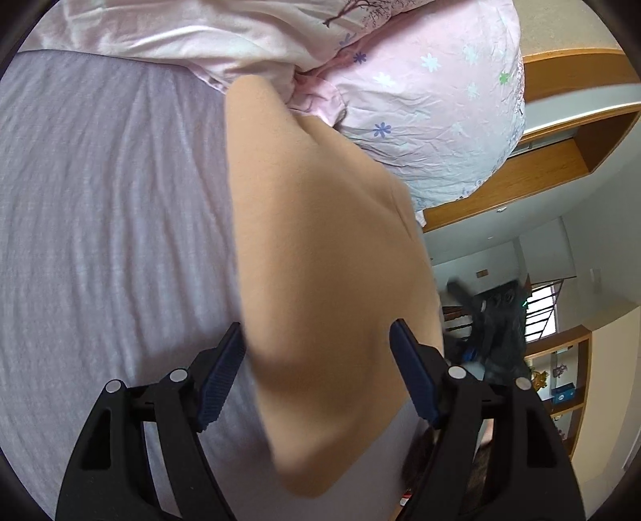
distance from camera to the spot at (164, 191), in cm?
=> 10.8 cm
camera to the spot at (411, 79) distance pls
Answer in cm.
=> 21.3 cm
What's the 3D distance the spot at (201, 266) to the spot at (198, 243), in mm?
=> 13 mm
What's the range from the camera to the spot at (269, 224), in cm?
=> 12.3 cm
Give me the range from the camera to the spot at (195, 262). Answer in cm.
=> 11.5 cm
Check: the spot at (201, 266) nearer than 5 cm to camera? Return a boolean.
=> false
